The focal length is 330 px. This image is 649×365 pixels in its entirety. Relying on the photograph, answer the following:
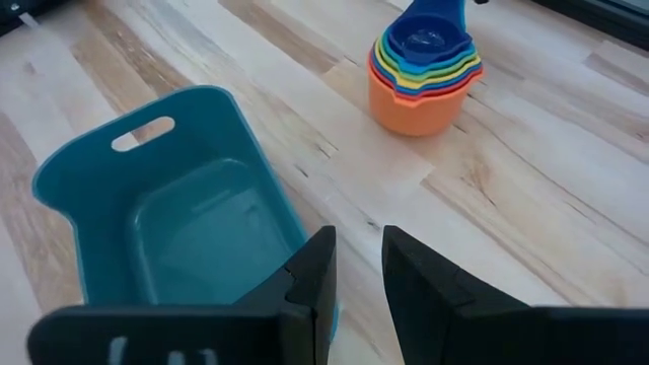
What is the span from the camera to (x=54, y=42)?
412 mm

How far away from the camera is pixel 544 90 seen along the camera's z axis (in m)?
0.30

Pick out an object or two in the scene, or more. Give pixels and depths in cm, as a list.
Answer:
- measuring cups (424, 76): 23.3 cm

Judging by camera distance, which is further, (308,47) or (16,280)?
(308,47)

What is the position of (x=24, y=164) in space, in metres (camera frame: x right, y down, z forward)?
(-0.306, -0.021, 0.329)

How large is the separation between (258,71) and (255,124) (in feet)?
0.23

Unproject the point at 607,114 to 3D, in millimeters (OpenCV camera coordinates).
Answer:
(241, -61, 280)

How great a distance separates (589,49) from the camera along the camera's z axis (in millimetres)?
312

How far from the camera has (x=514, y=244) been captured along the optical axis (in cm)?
24.2

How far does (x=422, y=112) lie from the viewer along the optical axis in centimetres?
25.0

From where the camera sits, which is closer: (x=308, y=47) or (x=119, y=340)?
(x=119, y=340)

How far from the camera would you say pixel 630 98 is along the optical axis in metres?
0.28

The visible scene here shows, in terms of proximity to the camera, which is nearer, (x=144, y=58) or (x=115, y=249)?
(x=115, y=249)

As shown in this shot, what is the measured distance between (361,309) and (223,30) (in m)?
0.34

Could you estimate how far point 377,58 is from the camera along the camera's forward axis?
251mm

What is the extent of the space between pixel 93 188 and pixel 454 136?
0.963 ft

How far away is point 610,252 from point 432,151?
0.476 ft

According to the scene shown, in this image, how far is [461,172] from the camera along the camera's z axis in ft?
0.89
